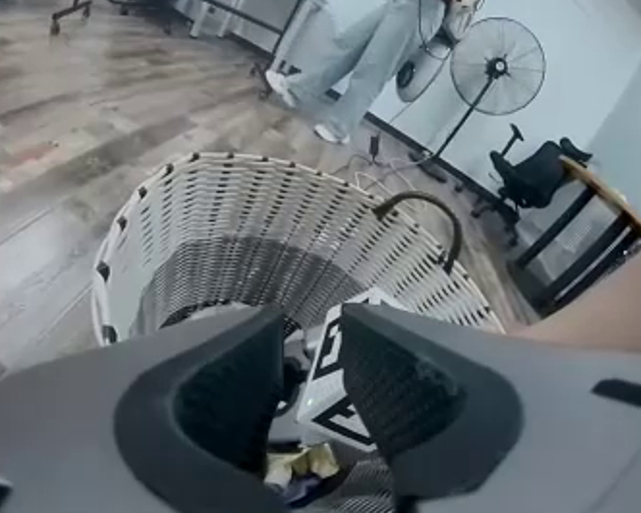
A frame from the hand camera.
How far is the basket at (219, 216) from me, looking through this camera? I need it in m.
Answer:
0.36
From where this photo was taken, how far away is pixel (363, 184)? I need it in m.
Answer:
1.47
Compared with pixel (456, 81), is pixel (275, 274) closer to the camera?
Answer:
yes
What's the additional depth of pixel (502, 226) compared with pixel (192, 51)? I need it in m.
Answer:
0.93
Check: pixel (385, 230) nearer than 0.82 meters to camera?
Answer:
yes
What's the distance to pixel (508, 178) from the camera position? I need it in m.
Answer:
2.03
